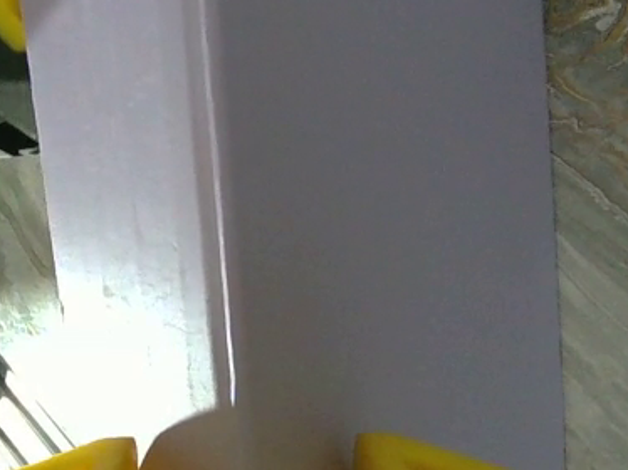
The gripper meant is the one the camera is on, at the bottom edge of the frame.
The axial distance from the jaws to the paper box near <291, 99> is 2 centimeters.
